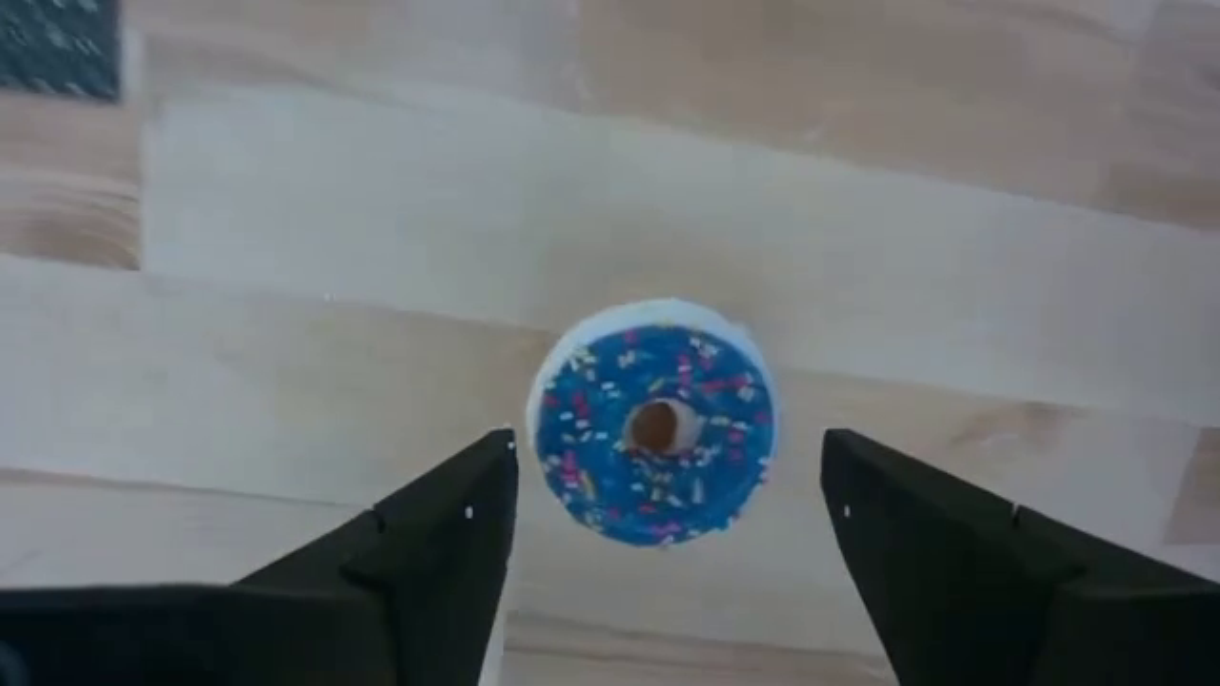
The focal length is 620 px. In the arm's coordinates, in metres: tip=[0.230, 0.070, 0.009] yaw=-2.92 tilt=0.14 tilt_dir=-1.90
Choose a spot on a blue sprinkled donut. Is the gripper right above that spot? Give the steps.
Blue sprinkled donut: at (645, 496)
Going straight down, the gripper lands at: (669, 445)
Offset right in the picture ≈ -0.005 m
Offset up in the picture ≈ -0.009 m
Picture right, in the arm's axes = (cos(yaw), sin(yaw)) = (cos(-2.92), sin(-2.92)) = (-0.976, -0.220)
Picture up, in the arm's axes = (-sin(yaw), cos(yaw)) = (0.220, -0.976)
Move = offset right * picture right + offset up * picture up = -0.005 * (-0.976, -0.220) + (-0.009) * (0.220, -0.976) = (0.003, 0.010) m
Target = tip + move = (0.230, 0.070) + (0.003, 0.010) = (0.233, 0.080) m
Distance to move = sqrt(0.003^2 + 0.010^2) = 0.010 m
Lined up (within 0.02 m)? 0.010 < 0.02, so yes
